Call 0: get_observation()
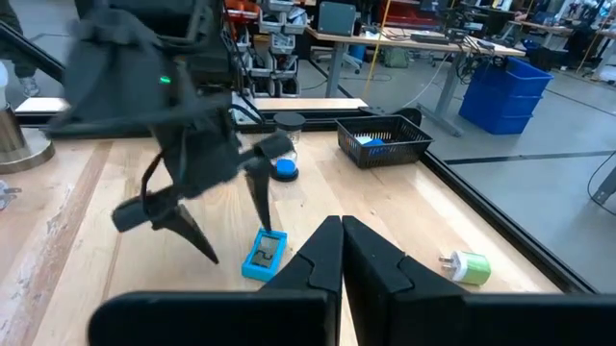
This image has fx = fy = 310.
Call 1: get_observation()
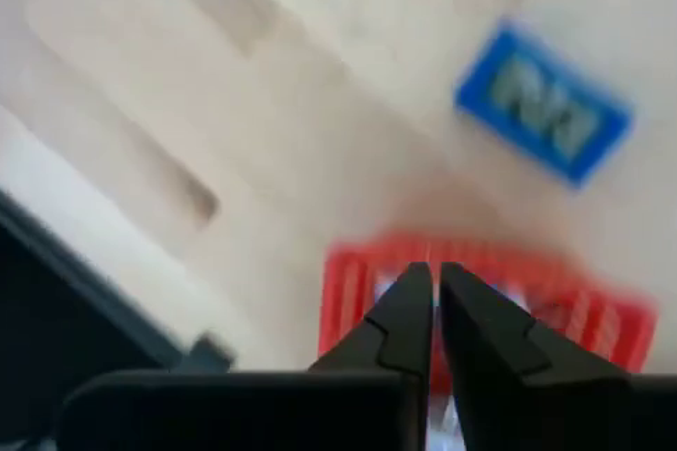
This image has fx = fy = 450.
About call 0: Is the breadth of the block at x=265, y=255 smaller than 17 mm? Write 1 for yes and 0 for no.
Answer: 0
